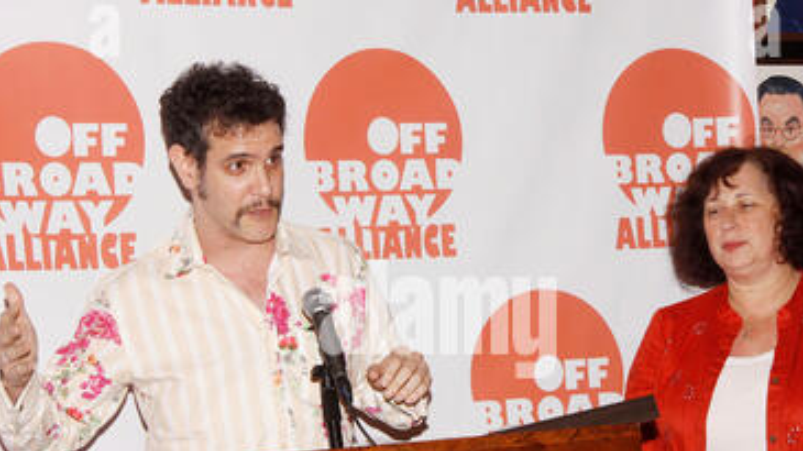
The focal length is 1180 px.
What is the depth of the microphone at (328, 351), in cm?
205.7
